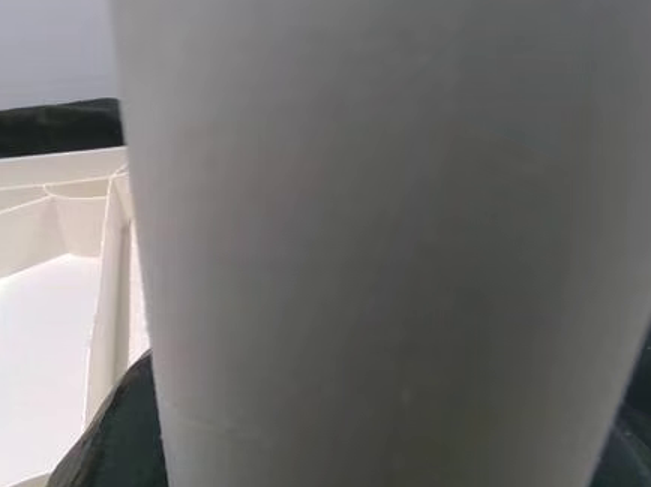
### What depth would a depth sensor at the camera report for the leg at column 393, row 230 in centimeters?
4.8

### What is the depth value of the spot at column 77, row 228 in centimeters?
26.2

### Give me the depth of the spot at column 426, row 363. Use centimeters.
5.2

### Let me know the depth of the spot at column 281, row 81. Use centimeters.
4.5

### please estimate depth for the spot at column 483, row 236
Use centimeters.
4.9

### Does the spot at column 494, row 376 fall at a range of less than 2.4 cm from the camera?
No.

